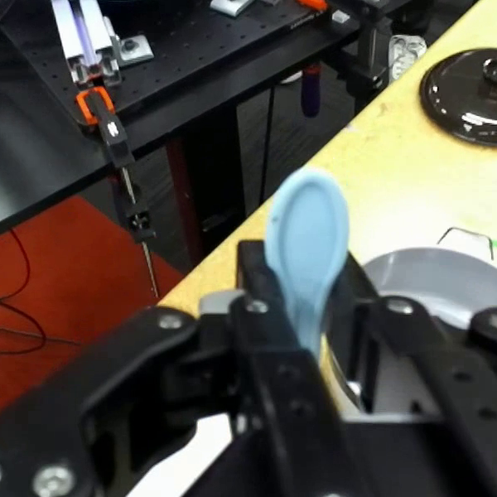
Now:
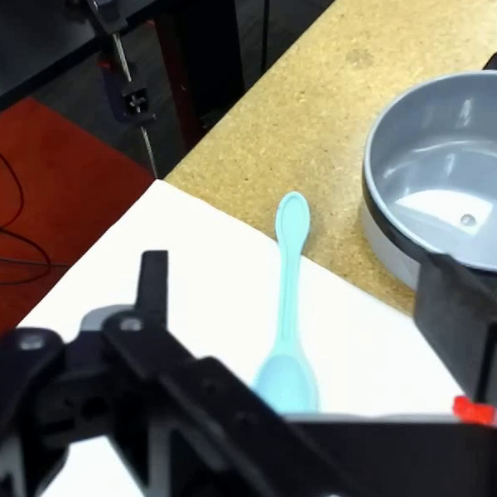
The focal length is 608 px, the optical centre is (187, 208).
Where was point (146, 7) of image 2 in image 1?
[153, 140]
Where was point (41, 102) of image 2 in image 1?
hidden
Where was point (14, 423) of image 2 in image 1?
on the gripper
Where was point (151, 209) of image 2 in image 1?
hidden
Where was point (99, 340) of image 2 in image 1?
on the gripper
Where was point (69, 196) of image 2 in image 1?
[73, 271]
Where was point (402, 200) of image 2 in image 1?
hidden
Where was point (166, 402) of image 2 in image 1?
on the gripper
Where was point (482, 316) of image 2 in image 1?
on the gripper
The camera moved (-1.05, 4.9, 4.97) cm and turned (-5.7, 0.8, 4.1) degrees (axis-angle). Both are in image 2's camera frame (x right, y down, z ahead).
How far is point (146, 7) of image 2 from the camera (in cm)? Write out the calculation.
In image 1: (153, 140)
Lens distortion: small
Without the rotation = (153, 140) rotated by (5.7, -0.8, -4.1) degrees = (137, 81)
Shift in y = 81 - 7 = 74 px
Pixels from centre = 81 - 208 = -127 px
Depth = (focal length × move down - pixels from centre × move ahead) / shift = (608 × 4.9 - (-127) × 4.97) / 74 = (2979.2 - (-631.19)) / 74 = 3610.39 / 74 = 48.8 cm
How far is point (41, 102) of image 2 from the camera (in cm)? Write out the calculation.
In image 1: hidden, so can't triangulate
Estimated depth ≈ 144.8 cm
